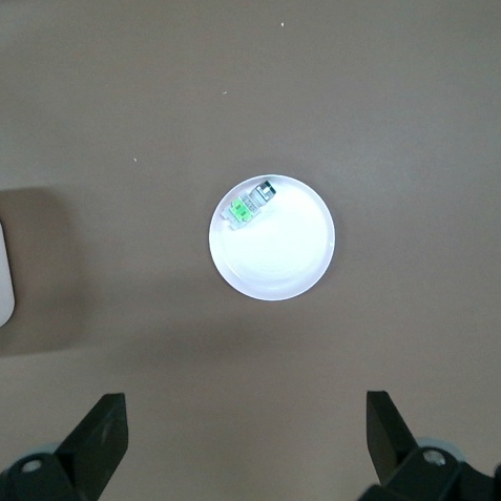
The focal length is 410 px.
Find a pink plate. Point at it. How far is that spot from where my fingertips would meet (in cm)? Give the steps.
Where the fingertips would meet: pixel (246, 398), depth: about 16.4 cm
Pink plate: pixel (282, 254), depth: about 61.2 cm
Ahead = object depth - fingertip depth = 61.2 - 16.4 = 44.8 cm
Right of the fingertips: about 2.4 cm
Down from the fingertips: about -5.4 cm
Total distance = sqrt(ahead^2 + right^2 + down^2) = sqrt(44.8^2 + 2.4^2 + (-5.4)^2) = 45.2 cm
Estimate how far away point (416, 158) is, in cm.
59.6
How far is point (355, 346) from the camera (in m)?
0.62
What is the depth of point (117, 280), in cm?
63.0
